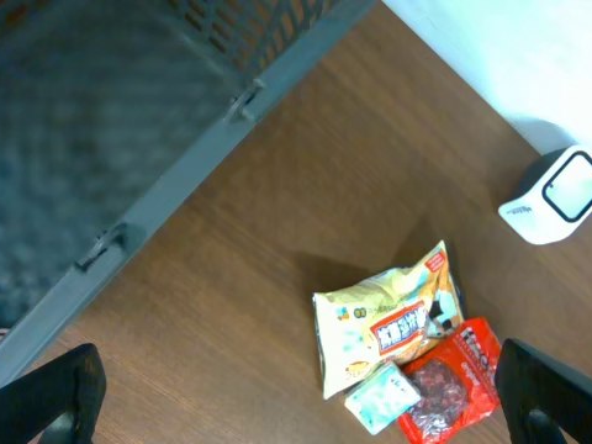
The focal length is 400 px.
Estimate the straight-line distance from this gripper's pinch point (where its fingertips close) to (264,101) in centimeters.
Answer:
15.3

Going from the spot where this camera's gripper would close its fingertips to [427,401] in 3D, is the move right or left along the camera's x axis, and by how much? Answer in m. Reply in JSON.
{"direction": "right", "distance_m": 0.159}

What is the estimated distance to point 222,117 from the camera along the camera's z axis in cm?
21.1

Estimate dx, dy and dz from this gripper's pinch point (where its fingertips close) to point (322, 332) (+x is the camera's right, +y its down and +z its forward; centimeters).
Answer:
(2.9, 9.1, 36.0)

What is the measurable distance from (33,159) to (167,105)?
0.477 ft

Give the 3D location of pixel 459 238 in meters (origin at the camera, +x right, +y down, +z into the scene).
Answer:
(0.234, 0.024, 0.569)

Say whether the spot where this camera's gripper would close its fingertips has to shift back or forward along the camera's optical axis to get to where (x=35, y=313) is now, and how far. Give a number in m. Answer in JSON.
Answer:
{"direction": "forward", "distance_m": 0.075}

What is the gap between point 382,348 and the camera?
1.531ft

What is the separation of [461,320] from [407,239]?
12.7 centimetres

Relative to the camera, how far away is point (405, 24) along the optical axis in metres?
0.593

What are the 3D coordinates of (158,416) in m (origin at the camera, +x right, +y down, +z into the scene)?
(-0.149, 0.211, 0.435)

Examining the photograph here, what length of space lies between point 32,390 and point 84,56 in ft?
1.497

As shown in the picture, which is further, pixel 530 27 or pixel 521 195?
pixel 521 195

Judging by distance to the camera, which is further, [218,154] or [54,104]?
[54,104]

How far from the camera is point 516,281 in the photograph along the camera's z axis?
0.586 metres

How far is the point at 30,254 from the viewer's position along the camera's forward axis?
1.298 ft

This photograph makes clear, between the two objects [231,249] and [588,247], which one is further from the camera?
[588,247]

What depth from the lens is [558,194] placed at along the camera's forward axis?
1.770 ft

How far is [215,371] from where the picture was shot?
456 millimetres

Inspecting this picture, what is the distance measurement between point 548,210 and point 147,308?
531 millimetres

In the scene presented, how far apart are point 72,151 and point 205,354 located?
26.2 cm

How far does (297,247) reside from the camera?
50.1 centimetres

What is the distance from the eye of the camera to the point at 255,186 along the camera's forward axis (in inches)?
19.57

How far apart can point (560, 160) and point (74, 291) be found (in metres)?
0.594

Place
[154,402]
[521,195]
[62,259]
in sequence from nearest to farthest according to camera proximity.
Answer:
[62,259] → [154,402] → [521,195]

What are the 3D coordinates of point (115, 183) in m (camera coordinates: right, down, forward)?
(-0.191, -0.041, 0.426)

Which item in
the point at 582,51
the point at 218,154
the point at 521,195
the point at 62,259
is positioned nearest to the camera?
the point at 218,154
